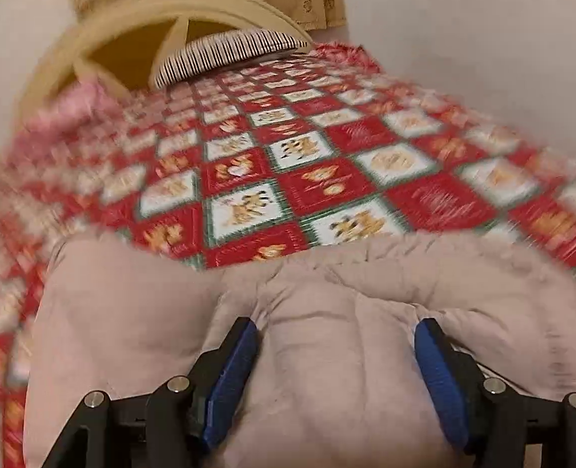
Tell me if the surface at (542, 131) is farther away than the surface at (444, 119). yes
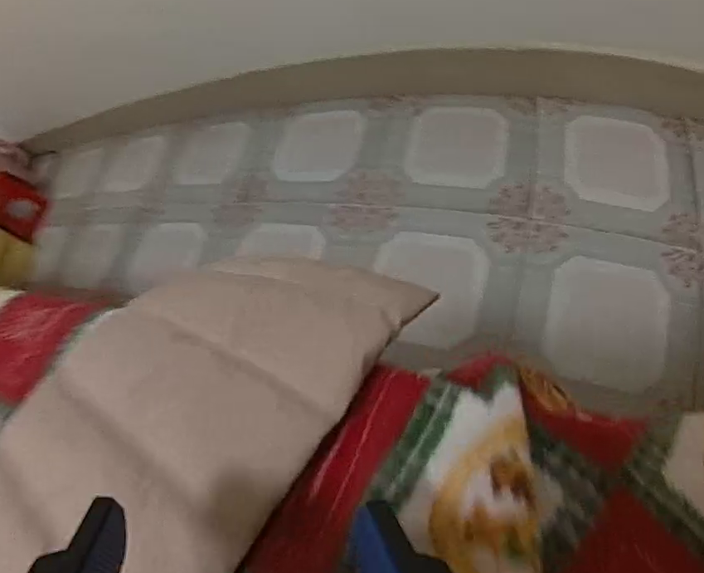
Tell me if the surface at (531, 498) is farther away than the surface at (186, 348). no
